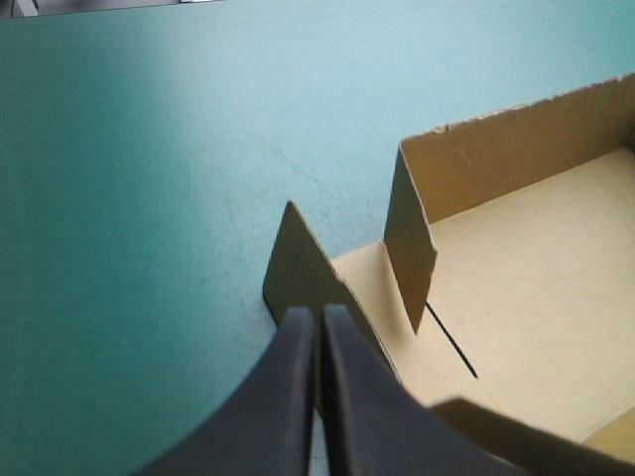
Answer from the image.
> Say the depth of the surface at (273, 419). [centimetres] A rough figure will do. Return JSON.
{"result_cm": 7}
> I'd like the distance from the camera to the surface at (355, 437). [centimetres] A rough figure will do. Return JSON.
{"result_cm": 7}
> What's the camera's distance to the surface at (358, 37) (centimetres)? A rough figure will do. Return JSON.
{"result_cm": 58}
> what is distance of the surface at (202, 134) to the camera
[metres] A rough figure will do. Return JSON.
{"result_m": 0.47}
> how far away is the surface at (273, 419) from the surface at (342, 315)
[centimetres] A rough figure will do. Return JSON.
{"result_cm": 4}
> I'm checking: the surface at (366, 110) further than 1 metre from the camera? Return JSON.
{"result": false}
